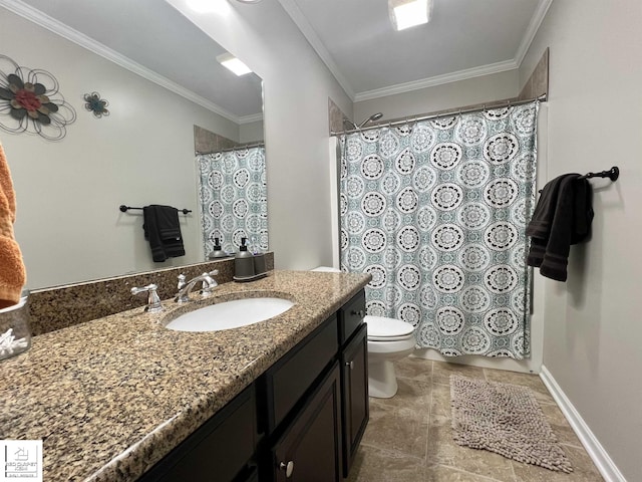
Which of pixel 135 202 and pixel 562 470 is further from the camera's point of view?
pixel 562 470

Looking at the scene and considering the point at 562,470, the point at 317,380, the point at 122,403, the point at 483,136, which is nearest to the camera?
the point at 122,403

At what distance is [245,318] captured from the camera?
1022mm

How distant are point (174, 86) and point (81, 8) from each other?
0.31 m

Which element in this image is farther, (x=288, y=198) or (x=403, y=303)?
(x=403, y=303)

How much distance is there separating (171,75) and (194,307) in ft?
2.82

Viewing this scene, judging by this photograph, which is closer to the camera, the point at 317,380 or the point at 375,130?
the point at 317,380

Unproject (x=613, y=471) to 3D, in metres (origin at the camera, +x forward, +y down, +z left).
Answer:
(1.12, 0.92, -1.17)

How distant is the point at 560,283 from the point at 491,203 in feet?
2.12

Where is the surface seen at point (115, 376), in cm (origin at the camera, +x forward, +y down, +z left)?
(47, 23, 35)

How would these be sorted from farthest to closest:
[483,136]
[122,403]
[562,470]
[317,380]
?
[483,136] → [562,470] → [317,380] → [122,403]

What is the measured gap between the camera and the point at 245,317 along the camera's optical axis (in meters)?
1.03

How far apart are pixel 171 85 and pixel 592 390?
2.22m

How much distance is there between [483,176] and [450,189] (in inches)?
8.6

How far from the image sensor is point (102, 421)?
36 centimetres

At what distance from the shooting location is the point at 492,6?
6.05ft

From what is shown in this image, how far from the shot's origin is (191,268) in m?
1.09

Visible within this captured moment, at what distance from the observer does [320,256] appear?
7.13 ft

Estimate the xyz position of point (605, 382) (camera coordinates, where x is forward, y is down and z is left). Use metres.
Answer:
(1.18, 0.60, -1.20)

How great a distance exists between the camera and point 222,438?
0.46 meters

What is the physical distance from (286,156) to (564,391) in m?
2.10

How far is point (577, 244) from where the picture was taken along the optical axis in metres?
1.40

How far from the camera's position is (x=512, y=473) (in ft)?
3.93
